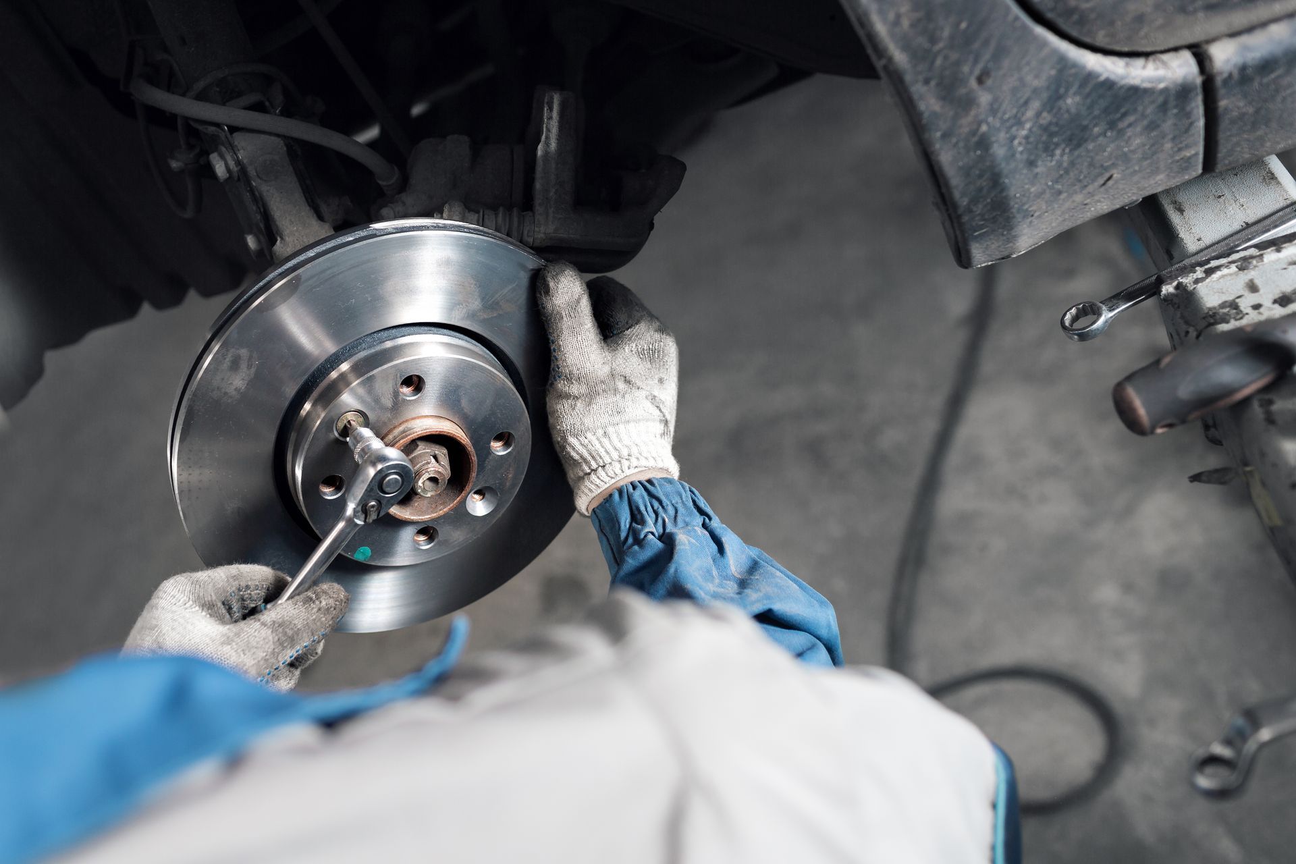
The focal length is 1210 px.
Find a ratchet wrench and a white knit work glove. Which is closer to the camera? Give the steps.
Ratchet wrench: pixel (358, 501), depth ≈ 76.0 cm
White knit work glove: pixel (608, 383), depth ≈ 86.5 cm
Comparison: 76.0 < 86.5
Closer to the camera: ratchet wrench
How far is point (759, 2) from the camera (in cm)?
92.6
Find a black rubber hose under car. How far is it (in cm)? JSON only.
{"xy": [268, 127], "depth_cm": 81.6}
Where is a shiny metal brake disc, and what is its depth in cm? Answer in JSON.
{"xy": [402, 383], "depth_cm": 80.8}
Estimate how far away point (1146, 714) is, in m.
1.20
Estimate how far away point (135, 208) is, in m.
1.10
